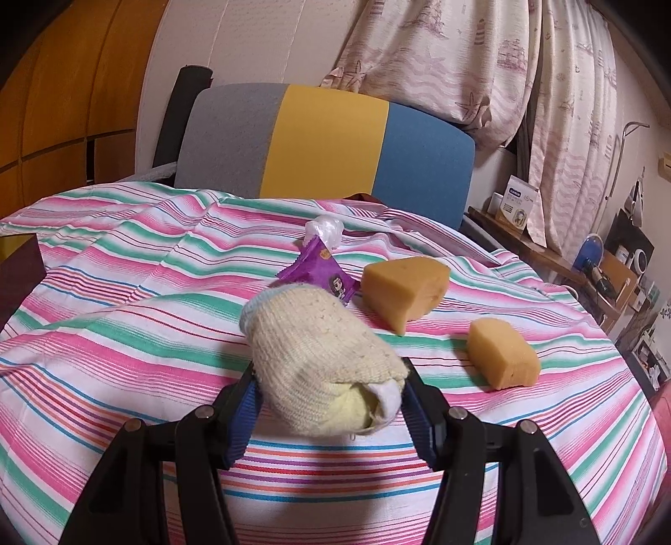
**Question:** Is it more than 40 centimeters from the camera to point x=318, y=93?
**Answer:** yes

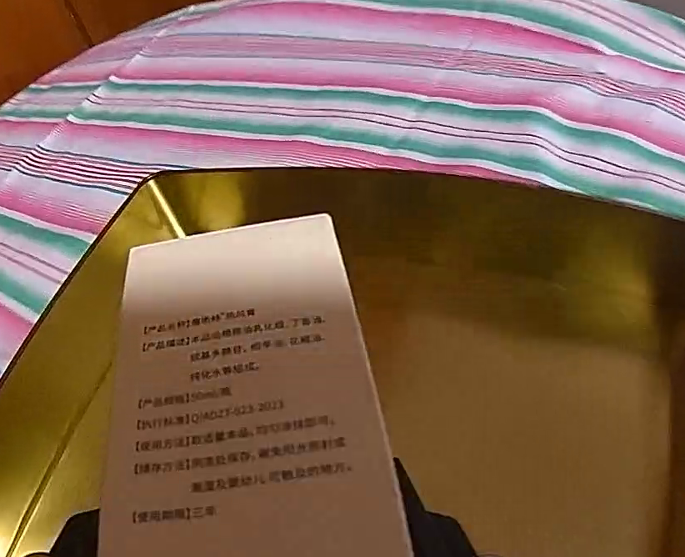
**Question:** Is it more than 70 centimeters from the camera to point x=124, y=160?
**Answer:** no

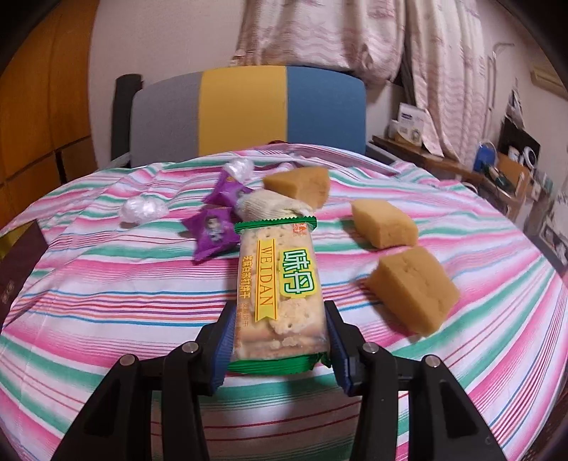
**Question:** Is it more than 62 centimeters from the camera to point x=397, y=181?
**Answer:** no

